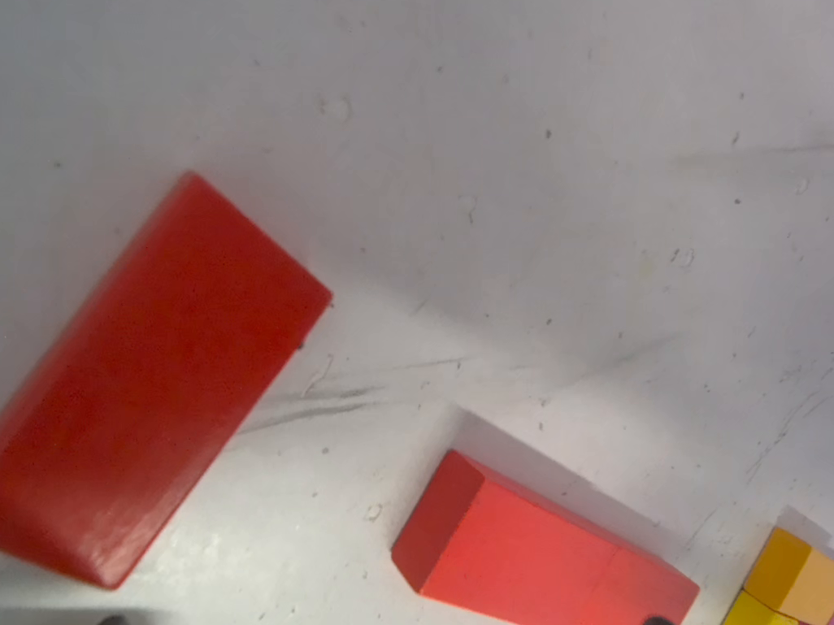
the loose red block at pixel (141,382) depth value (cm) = 8.5
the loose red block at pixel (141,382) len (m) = 0.060
